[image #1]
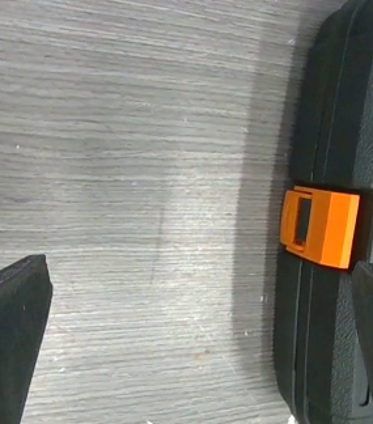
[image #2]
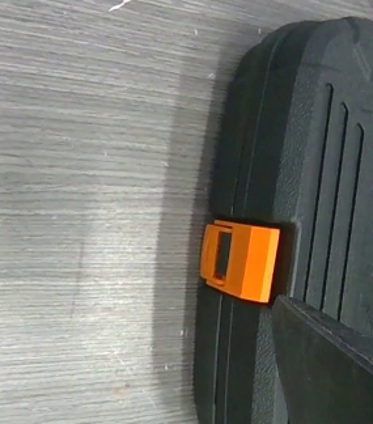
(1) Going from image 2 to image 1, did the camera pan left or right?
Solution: left
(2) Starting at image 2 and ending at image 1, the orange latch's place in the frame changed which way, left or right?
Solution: right
